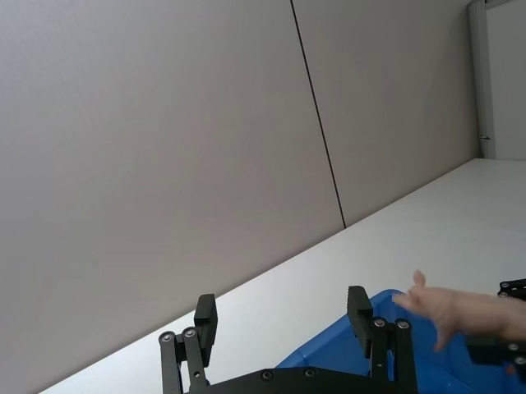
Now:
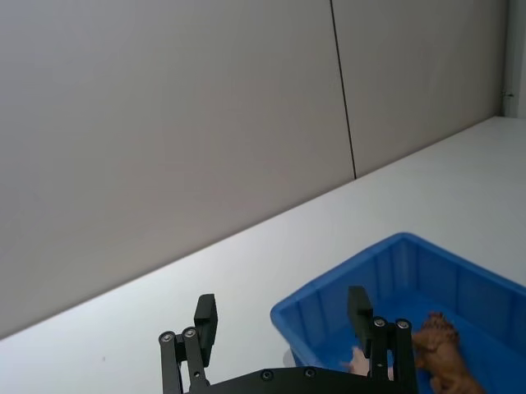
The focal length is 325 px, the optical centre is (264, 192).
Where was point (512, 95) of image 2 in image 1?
[488, 138]
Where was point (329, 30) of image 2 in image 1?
[308, 91]
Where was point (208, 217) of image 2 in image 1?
[199, 276]
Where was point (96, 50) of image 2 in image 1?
[87, 123]
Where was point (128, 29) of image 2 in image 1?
[118, 103]
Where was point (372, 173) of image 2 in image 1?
[361, 221]
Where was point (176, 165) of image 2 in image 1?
[165, 226]
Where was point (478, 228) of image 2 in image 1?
[467, 276]
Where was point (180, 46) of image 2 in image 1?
[167, 114]
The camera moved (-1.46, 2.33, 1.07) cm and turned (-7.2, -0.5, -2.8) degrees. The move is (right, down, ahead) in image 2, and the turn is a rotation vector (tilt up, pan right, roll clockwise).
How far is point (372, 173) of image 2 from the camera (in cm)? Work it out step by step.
In image 1: (361, 221)
Lens distortion: small
With the camera's turn undone = (361, 221) rotated by (7.2, 0.5, 2.8) degrees = (363, 185)
Parallax in y = 185 − 173 = 12 px
Pixels from centre = 185 − 192 = -7 px
Depth = (focal length × move down − pixels from centre × move ahead) ÷ parallax = (325 × 2.33 − (-7) × 1.07) ÷ 12 = (757.25 − (-7.49)) ÷ 12 = 764.74 ÷ 12 = 63.7 cm
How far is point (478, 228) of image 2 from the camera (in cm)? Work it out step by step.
In image 1: (467, 276)
Lens distortion: small
With the camera's turn undone = (467, 276) rotated by (7.2, 0.5, 2.8) degrees = (462, 244)
Parallax in x = 462 − 478 = -16 px
Pixels from centre = 462 − 264 = 198 px
Depth = (focal length × move right − pixels from centre × move ahead) ÷ parallax = (325 × (-1.46) − 198 × 1.07) ÷ (-16) = (-474.5 − 211.86) ÷ (-16) = -686.36 ÷ (-16) = 42.9 cm
